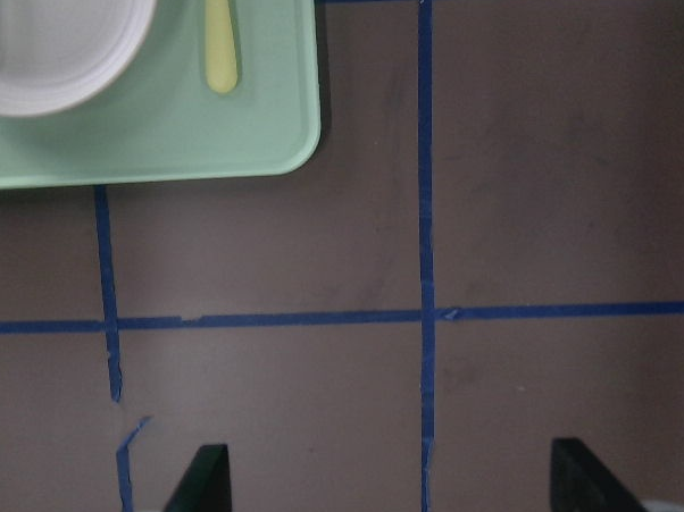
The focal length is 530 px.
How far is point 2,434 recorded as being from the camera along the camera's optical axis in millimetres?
420

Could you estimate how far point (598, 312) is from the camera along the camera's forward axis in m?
0.40

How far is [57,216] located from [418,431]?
32.3cm

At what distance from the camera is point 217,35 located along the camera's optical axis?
14.78 inches

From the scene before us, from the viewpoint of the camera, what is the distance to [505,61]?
37.9 centimetres

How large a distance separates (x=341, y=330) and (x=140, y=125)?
0.21 m

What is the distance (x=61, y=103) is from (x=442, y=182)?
10.94 inches

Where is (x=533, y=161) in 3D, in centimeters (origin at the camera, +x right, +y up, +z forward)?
(14.1, 6.9, 38.8)

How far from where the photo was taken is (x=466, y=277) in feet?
1.31

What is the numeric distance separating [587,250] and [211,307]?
0.948 feet

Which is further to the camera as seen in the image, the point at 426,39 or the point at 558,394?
the point at 558,394

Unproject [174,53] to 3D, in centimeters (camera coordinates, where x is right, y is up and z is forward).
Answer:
(-12.0, 14.5, 38.2)

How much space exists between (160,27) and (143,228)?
14.5 centimetres

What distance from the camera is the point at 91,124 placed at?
15.29 inches

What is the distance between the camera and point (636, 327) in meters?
0.40

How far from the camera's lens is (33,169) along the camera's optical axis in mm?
392

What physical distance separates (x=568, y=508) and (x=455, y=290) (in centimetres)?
27.4

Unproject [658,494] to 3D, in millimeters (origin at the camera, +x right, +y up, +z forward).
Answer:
(257, -194, 421)

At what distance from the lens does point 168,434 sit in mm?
419

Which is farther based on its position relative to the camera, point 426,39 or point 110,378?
point 110,378
